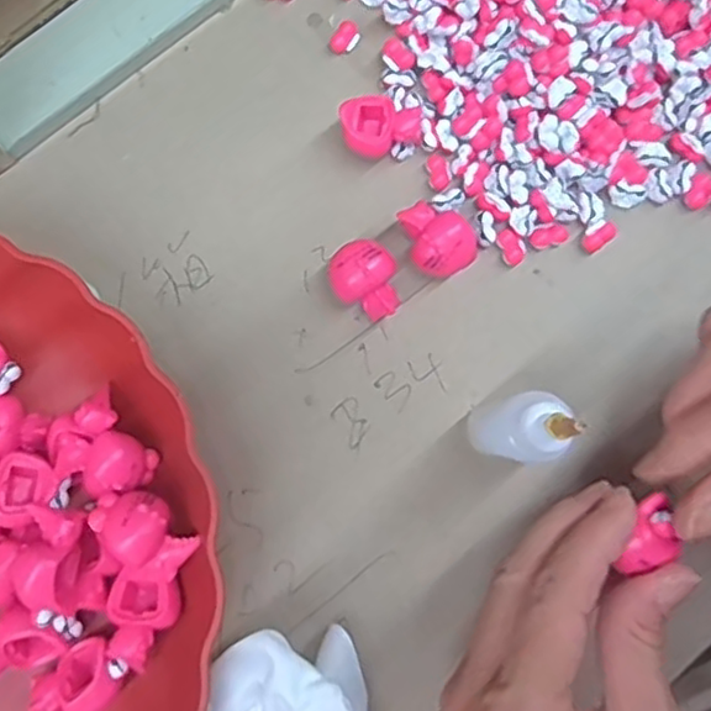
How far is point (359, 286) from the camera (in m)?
0.297
